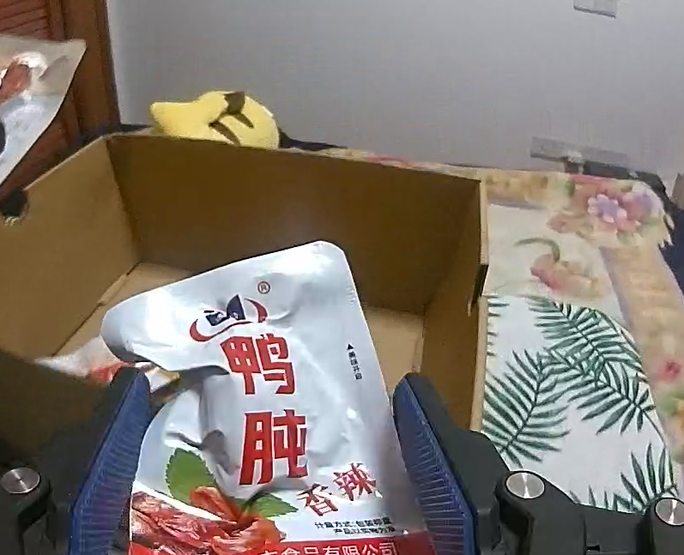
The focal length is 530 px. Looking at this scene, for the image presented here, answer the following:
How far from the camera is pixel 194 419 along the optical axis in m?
0.109

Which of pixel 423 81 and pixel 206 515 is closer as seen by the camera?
pixel 206 515

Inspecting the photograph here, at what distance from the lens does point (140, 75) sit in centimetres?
210.6

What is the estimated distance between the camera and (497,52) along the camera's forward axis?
1794 mm

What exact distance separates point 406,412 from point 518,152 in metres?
2.098

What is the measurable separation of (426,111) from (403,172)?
1.754 m

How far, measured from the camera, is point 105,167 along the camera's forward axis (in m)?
0.401

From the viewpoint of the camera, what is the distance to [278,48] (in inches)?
76.57

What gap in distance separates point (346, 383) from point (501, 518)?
0.052m

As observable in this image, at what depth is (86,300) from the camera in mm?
394

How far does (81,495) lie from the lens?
71mm

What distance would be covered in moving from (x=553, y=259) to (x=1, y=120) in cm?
100.1

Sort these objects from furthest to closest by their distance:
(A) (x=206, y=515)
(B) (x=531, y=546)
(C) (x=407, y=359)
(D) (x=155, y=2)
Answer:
(D) (x=155, y=2), (C) (x=407, y=359), (A) (x=206, y=515), (B) (x=531, y=546)

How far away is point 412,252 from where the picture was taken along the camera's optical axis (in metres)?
0.396

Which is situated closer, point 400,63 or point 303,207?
point 303,207

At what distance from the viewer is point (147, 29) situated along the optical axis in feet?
6.472

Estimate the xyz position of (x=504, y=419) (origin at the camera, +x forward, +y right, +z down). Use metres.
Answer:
(0.342, 0.113, 0.097)

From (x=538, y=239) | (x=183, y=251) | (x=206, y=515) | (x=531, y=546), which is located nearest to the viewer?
(x=531, y=546)

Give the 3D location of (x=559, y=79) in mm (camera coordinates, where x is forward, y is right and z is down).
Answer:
(1799, 854, -732)

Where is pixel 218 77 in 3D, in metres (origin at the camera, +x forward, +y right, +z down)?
(2.062, -0.507, -0.840)

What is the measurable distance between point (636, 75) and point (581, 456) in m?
1.923

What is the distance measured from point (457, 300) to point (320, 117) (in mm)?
1911

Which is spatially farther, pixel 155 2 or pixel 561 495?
pixel 155 2
